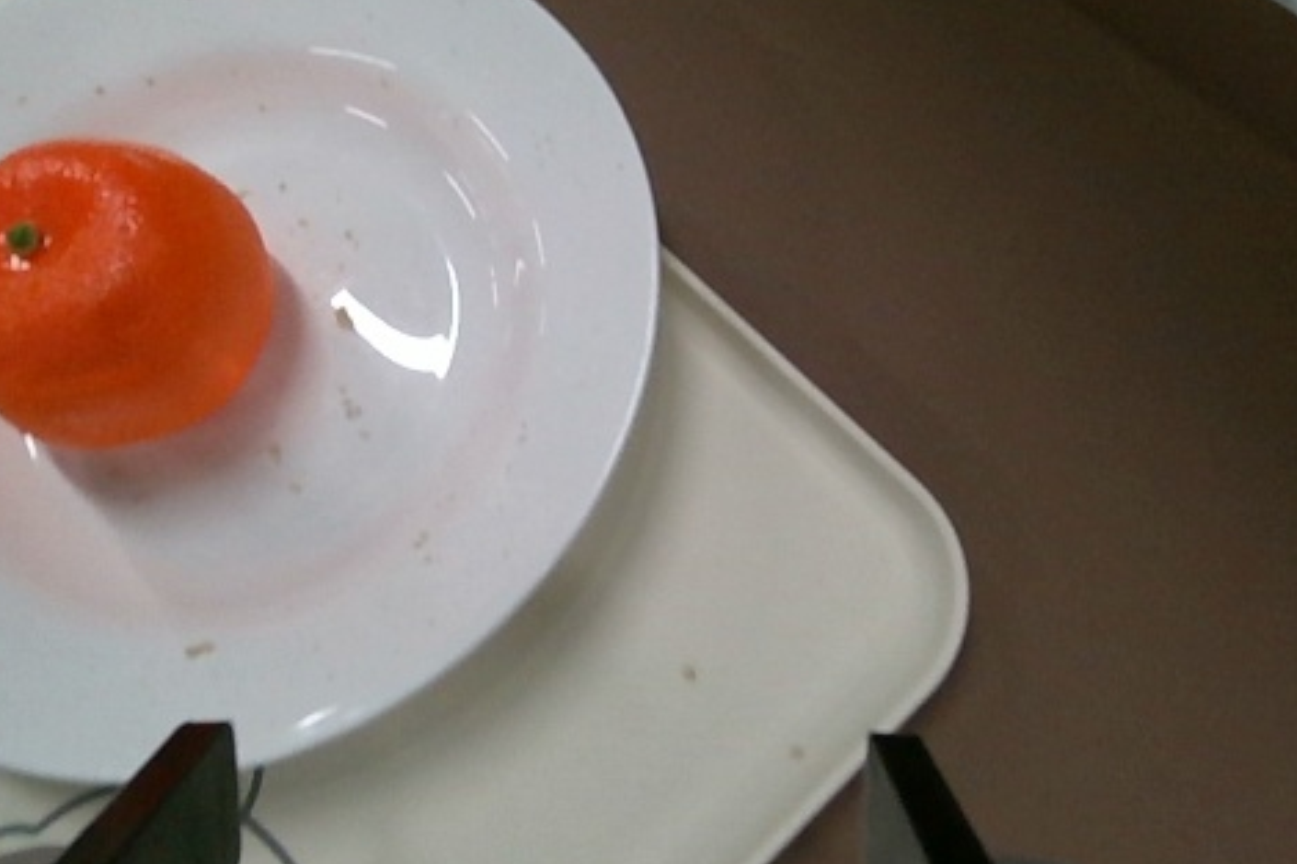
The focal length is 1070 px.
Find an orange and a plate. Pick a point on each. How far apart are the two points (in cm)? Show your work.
Orange: pixel (100, 277), depth ≈ 23.1 cm
Plate: pixel (271, 570), depth ≈ 26.6 cm
Offset in the image plane ≈ 7.5 cm
Depth offset = 26.6 − 23.1 = 3.5 cm
Total distance = √(offset in the image plane² + depth offset²) = √(7.5² + 3.5²) = 8.3 cm
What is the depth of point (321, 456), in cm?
27.4
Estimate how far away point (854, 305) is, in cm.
28.3
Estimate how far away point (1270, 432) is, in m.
0.263
